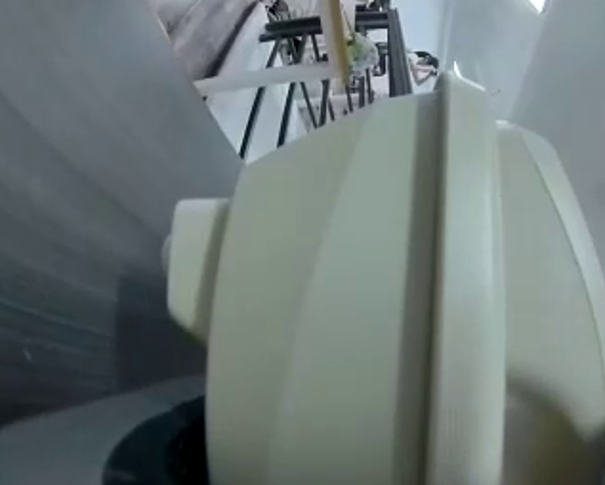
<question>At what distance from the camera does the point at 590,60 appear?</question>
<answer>46.5 inches</answer>
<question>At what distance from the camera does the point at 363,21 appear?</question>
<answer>58.1 inches</answer>
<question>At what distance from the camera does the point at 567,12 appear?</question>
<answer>39.1 inches</answer>
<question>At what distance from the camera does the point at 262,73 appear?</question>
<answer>41.5 inches</answer>
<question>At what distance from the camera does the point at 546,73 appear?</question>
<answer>57.5 inches</answer>
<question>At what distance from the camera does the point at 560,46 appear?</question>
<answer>48.4 inches</answer>
